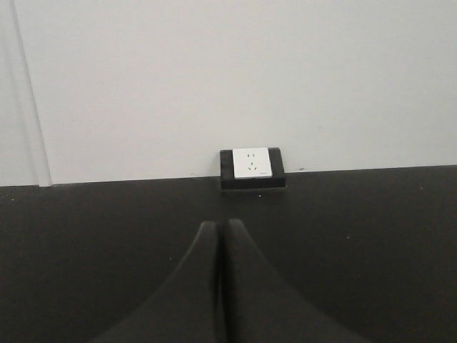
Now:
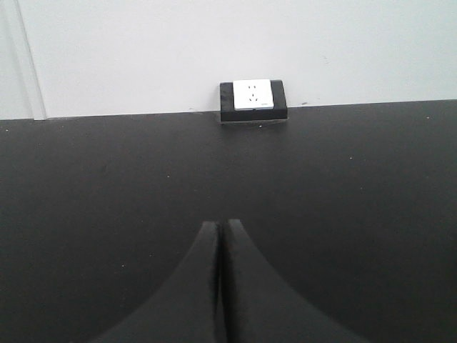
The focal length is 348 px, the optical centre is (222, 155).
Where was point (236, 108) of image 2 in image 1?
[236, 177]
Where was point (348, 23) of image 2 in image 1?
[340, 96]
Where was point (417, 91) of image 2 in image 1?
[411, 157]
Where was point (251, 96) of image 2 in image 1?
[250, 165]
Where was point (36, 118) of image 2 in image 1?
[41, 185]
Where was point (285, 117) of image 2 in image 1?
[284, 185]
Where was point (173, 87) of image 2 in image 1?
[175, 154]
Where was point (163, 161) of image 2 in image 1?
[165, 238]
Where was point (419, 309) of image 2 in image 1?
out of view
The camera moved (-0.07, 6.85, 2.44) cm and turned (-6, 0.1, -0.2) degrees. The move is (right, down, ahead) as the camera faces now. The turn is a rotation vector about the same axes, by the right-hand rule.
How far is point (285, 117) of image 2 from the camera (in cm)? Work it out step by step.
Match in image 1: (284, 185)
Lens distortion: small
Without the rotation = (284, 185) rotated by (6, -0.1, 0.2) degrees = (283, 149)
Parallax in y = 149 − 117 = 32 px
Pixels from centre = 149 − 155 = -6 px
Depth = (focal length × move down − pixels from centre × move ahead) / parallax = (348 × 6.85 − (-6) × 2.44) / 32 = (2383.8 − (-14.64)) / 32 = 2398.44 / 32 = 75.0 cm
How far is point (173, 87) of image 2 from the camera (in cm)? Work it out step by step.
Match in image 1: (175, 154)
Lens distortion: small
Without the rotation = (175, 154) rotated by (6, -0.1, 0.2) degrees = (174, 117)
Parallax in y = 117 − 87 = 30 px
Pixels from centre = 117 − 155 = -38 px
Depth = (focal length × move down − pixels from centre × move ahead) / parallax = (348 × 6.85 − (-38) × 2.44) / 30 = (2383.8 − (-92.72)) / 30 = 2476.52 / 30 = 82.6 cm
